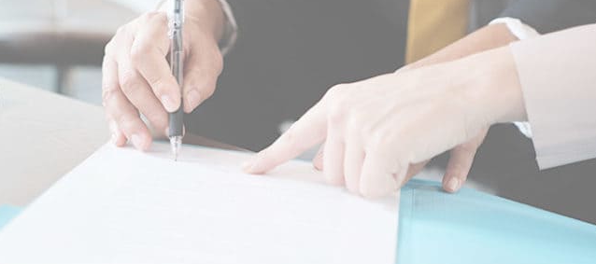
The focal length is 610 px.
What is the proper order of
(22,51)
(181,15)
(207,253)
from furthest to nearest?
(22,51) > (181,15) > (207,253)

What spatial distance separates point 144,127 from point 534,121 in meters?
0.40

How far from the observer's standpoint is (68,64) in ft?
4.70

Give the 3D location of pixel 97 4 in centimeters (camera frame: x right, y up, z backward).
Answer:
(-58, 37, -175)

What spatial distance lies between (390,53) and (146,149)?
0.62 metres

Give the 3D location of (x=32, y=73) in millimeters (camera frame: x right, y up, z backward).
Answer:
(-1045, 231, -2383)

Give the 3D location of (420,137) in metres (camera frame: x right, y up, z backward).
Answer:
(0.11, -0.01, -0.56)

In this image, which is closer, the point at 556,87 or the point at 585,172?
the point at 556,87

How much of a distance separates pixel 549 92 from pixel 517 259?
176 mm

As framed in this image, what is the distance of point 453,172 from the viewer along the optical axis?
0.64m

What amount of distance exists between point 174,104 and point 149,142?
0.16ft

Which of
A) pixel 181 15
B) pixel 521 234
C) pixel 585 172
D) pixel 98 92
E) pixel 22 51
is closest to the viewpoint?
pixel 521 234

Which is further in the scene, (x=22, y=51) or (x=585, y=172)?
(x=22, y=51)

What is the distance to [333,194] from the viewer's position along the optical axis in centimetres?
59

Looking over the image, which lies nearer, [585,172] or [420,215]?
[420,215]

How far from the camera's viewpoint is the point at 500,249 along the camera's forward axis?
0.51 metres

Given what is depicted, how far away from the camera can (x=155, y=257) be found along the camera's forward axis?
0.45 meters

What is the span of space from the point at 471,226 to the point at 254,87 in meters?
0.65

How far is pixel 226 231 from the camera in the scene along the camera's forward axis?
0.49 m

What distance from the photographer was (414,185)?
0.64 meters

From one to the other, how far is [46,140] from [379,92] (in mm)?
373

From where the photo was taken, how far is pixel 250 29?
1.06m

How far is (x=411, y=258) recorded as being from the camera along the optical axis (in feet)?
1.59
